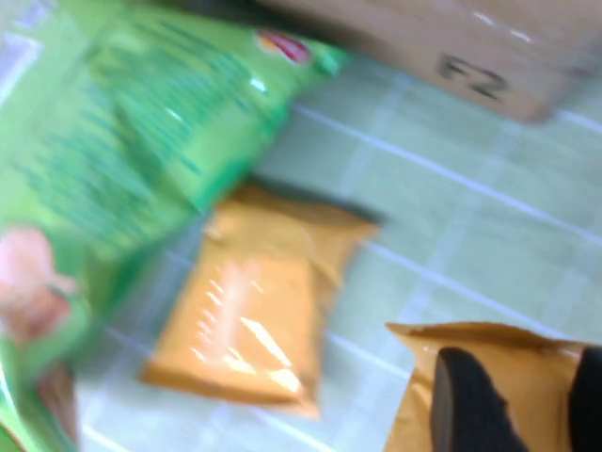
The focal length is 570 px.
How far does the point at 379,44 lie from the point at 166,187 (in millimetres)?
105

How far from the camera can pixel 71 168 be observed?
179 millimetres

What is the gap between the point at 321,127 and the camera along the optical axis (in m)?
0.25

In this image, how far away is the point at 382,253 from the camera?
0.774 feet

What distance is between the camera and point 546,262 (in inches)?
9.00

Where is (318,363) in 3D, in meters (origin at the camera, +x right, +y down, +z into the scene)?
(0.007, 0.048, 0.217)

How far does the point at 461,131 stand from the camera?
23.9cm

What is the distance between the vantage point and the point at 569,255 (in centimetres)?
22.8

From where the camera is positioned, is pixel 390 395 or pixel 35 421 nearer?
pixel 35 421

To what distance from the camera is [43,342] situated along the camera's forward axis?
0.570ft

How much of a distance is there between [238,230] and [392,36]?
0.306 ft

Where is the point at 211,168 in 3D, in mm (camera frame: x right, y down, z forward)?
(-30, -24, 196)

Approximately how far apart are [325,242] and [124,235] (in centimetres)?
7.5

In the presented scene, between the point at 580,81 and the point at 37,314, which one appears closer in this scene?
the point at 37,314

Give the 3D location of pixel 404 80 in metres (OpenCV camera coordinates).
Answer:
(0.045, -0.068, 0.245)

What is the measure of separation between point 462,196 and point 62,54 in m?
0.16

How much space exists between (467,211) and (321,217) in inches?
2.39

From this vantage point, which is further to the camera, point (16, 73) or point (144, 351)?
point (144, 351)

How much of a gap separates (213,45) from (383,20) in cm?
6.2

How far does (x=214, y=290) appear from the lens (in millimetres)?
221

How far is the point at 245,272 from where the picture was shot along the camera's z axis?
218mm
